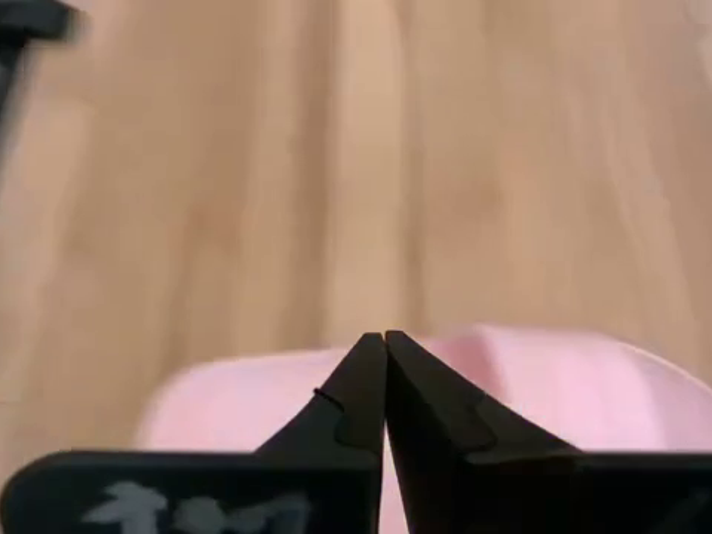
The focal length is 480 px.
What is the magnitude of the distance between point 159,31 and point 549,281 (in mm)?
279

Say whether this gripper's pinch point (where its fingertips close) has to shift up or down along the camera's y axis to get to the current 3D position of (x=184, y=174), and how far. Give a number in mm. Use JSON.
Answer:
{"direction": "up", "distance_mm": 71}

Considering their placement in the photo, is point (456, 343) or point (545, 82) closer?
point (456, 343)

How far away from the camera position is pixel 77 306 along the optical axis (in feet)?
0.763

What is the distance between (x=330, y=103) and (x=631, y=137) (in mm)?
180

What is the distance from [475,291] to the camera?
0.249 metres

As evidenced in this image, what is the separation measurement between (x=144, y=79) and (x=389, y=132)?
0.499 ft

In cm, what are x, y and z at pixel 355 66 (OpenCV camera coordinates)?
(-0.1, -12.5, 29.8)

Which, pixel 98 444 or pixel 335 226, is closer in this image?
pixel 98 444

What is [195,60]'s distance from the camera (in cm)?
29.3

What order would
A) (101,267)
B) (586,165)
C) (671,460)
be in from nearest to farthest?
1. (671,460)
2. (101,267)
3. (586,165)

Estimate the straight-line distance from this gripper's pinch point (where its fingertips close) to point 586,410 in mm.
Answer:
107

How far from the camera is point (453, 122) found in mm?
287

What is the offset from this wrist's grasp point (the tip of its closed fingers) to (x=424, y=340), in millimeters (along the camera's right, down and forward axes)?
(25, 14, 109)

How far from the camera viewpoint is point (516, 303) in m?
0.248

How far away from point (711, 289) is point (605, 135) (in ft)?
0.337

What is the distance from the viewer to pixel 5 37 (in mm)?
287

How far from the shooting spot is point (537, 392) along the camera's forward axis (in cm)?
17.3

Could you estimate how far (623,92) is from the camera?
30.3 centimetres

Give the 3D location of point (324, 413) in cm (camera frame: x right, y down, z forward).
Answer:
(-0.5, 2.0, 6.7)

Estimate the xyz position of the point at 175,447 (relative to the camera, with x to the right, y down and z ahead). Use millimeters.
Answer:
(-71, 71, 184)

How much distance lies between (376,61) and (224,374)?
0.212 m

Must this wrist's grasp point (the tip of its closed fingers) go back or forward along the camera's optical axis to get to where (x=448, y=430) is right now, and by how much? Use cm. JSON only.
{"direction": "back", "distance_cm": 4.6}

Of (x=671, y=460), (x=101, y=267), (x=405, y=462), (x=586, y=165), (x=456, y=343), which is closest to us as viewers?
(x=671, y=460)

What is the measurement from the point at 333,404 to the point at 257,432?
0.453ft

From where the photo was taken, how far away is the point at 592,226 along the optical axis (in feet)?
0.876

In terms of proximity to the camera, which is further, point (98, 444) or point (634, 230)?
point (634, 230)
